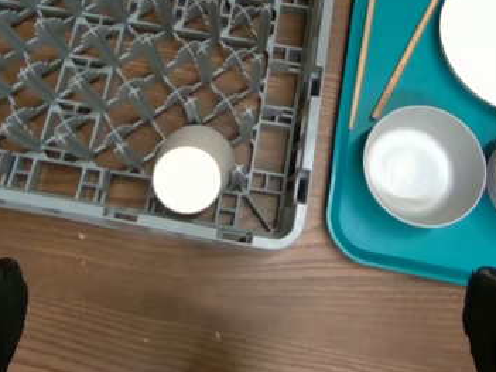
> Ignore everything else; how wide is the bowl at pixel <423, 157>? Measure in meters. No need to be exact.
0.12 meters.
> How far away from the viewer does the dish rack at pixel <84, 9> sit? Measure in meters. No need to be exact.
0.51 meters.
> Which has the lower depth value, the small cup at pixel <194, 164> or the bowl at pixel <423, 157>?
The small cup.
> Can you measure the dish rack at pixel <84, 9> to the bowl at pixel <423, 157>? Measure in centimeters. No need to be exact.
41 centimeters.
